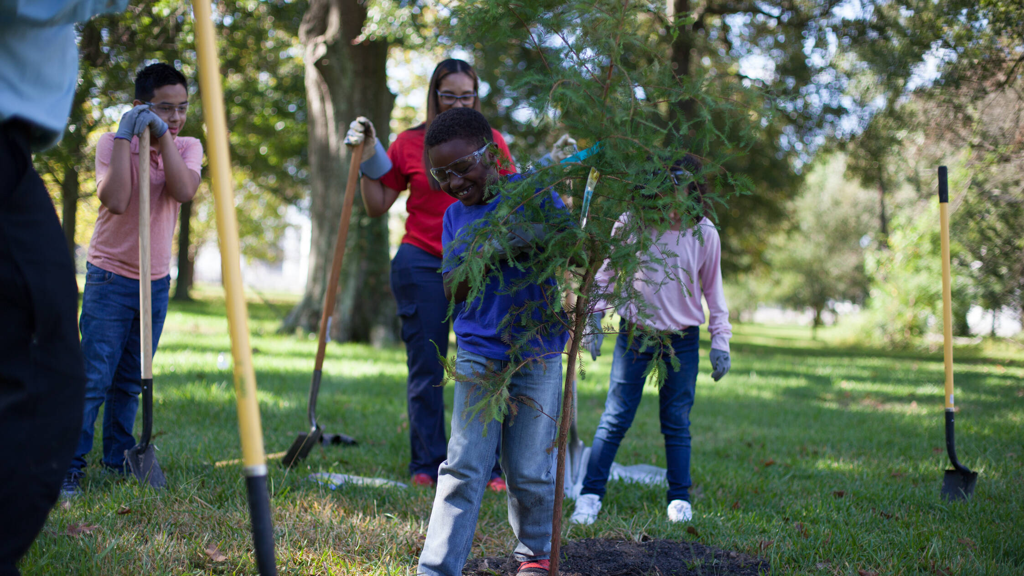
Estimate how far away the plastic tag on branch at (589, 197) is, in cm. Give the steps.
Opposite edges: (595, 168), (579, 226)
Actual size ≈ 21.0 cm
Size in pixels = sqrt((595 - 579)^2 + (226 - 168)^2) = 60 px
Focal length ≈ 680 px
Depth = focal length * actual size / size in pixels = 680 * 21.0 / 60 = 238.0 cm
